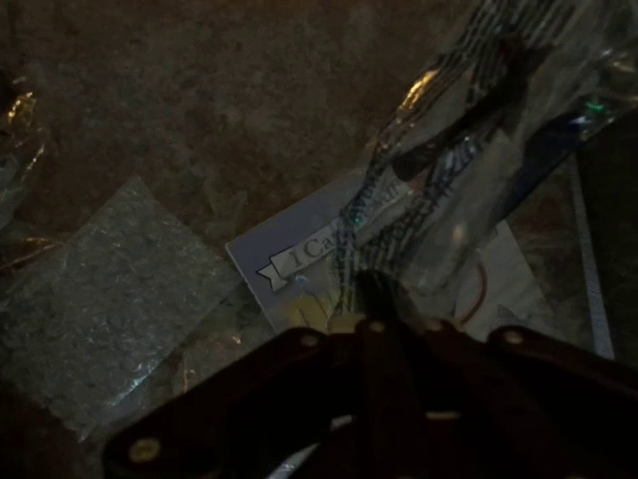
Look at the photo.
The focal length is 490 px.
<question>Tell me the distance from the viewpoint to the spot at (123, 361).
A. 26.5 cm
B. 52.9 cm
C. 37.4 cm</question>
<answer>A</answer>
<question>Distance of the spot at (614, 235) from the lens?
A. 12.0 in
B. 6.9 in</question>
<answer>A</answer>
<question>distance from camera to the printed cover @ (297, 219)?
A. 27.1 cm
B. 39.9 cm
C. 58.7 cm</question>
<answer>A</answer>
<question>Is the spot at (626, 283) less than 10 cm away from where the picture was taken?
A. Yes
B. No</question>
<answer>B</answer>
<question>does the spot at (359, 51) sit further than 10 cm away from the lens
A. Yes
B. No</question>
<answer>A</answer>
